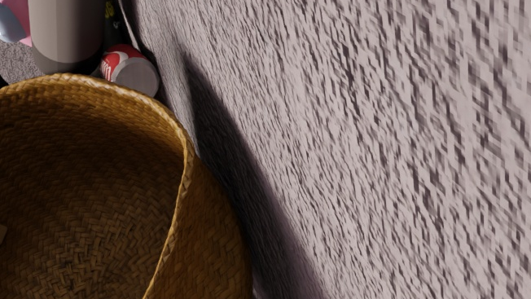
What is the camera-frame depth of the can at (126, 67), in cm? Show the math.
Opposite edges: (101, 58), (159, 81)
Actual span parallel to the image plane: about 7.0 cm
Apparent span = sqrt((159 - 101)^2 + (81 - 58)^2) = 62 px
Focal length: about 750 px
Depth = focal length * actual span / apparent span = 750 * 7.0 / 62 = 84.7 cm
